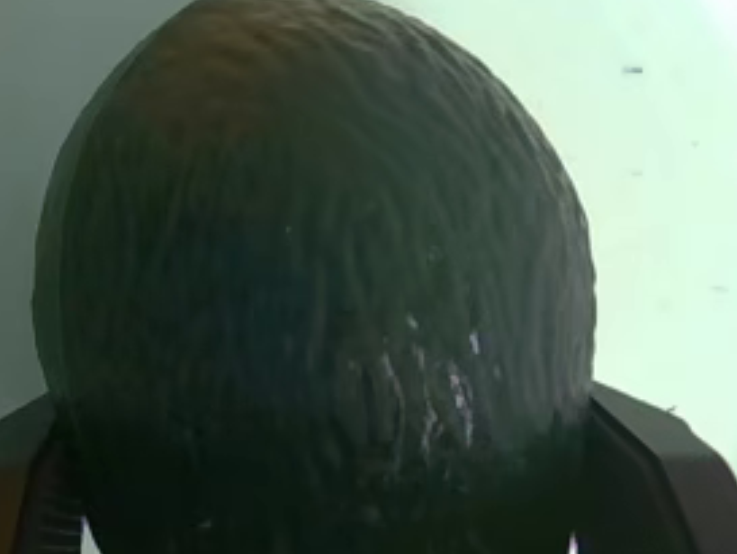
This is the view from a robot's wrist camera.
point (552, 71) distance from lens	16.6 cm
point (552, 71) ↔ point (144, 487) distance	9.8 cm
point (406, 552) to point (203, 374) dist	2.4 cm
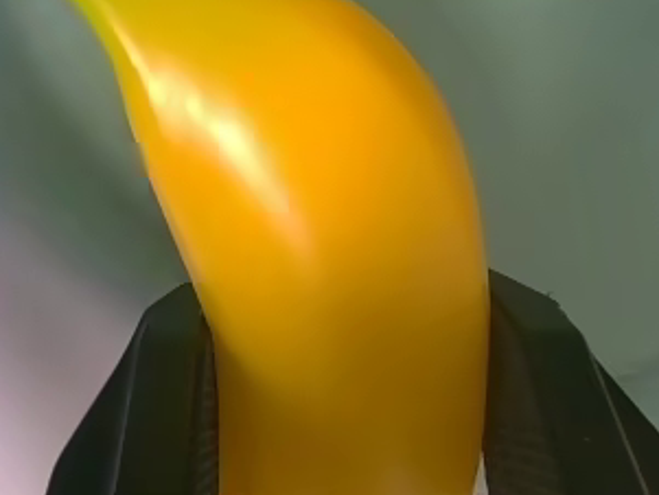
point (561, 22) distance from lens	14.0 cm
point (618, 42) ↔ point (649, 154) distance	1.9 cm
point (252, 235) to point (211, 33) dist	2.4 cm
